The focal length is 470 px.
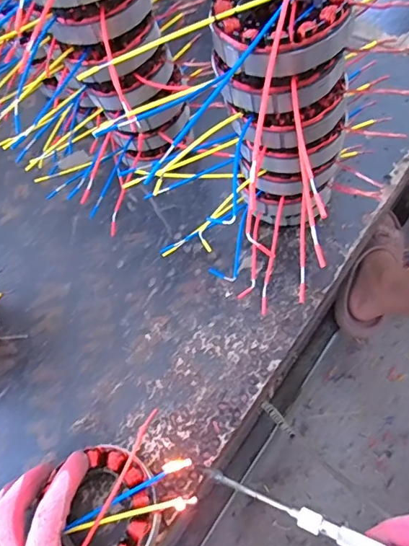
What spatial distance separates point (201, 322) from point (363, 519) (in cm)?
62.1

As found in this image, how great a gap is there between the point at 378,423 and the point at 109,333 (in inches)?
25.39

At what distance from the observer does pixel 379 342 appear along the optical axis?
3.106ft

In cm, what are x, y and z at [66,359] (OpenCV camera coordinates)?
(-12.5, 7.8, 43.0)

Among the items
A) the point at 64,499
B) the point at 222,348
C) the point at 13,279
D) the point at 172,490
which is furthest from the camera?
the point at 13,279

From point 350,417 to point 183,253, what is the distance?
0.597m

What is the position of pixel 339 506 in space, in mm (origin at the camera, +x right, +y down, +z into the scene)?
(238, 411, 850)

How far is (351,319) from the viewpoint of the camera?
0.786 metres

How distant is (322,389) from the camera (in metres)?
0.922

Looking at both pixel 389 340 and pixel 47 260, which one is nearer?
pixel 47 260

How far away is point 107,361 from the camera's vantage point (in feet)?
1.391

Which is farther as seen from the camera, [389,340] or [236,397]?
[389,340]

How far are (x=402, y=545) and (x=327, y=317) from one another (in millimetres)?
571

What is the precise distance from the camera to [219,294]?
43.9 cm

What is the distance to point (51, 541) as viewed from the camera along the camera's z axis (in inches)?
11.83

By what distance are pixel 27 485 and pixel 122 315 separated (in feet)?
0.518

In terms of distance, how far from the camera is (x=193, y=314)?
0.434 metres

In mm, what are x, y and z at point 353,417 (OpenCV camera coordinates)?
(279, 271, 894)

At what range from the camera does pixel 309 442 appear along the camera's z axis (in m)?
0.896

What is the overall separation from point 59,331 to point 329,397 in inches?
24.85

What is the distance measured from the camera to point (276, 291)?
0.432 metres

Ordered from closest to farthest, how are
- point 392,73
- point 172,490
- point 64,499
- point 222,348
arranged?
point 64,499 → point 172,490 → point 222,348 → point 392,73

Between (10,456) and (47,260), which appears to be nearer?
(10,456)
